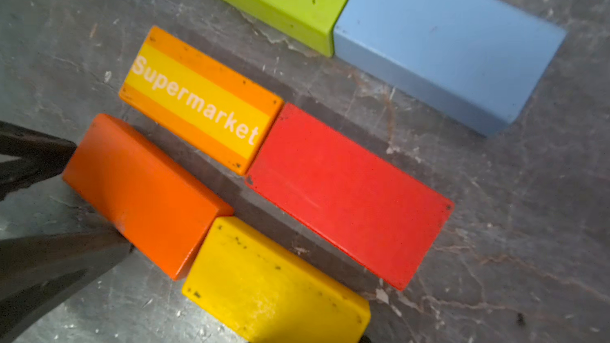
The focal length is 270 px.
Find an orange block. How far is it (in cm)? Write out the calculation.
Position in the image: (163, 209)
Endpoints: (116, 227), (171, 159)
Apparent size = √((171 - 116)² + (227 - 159)²) = 87 px
Actual size ≈ 3.2 cm
Distance from the camera = focal length · actual size / apparent size = 270 · 3.2 / 87 = 9.9 cm
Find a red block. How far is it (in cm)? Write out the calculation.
Position in the image: (331, 183)
Endpoints: (262, 145), (429, 248)
Apparent size = √((429 - 262)² + (248 - 145)²) = 196 px
Actual size ≈ 6.0 cm
Distance from the camera = focal length · actual size / apparent size = 270 · 6.0 / 196 = 8.3 cm
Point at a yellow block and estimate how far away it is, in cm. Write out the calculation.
Position in the image: (272, 297)
Endpoints: (249, 342), (301, 260)
Apparent size = √((301 - 249)² + (342 - 260)²) = 97 px
Actual size ≈ 3.1 cm
Distance from the camera = focal length · actual size / apparent size = 270 · 3.1 / 97 = 8.6 cm
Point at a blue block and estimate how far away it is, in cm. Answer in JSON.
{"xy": [446, 42], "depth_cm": 8.2}
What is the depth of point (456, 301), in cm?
9.2
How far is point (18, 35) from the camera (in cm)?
12.8
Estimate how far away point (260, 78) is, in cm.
10.7
